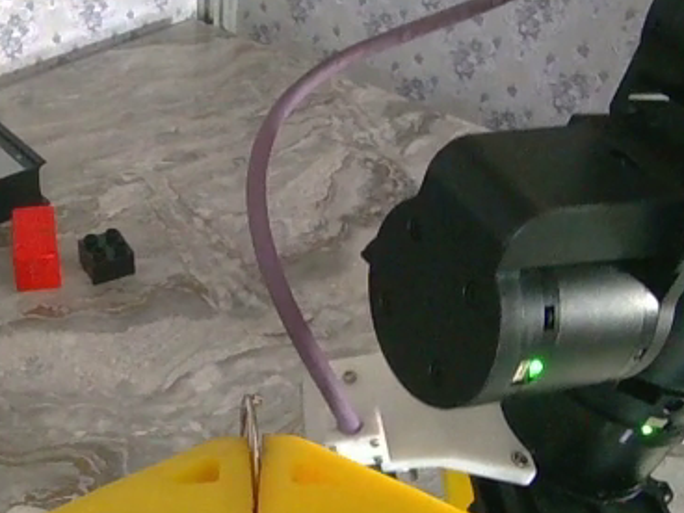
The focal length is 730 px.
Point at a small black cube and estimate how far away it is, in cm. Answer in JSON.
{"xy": [106, 253], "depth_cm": 51.4}
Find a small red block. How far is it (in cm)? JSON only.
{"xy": [36, 248], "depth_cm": 49.7}
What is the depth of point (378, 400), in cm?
26.6
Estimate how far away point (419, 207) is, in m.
0.20
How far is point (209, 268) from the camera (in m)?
0.54
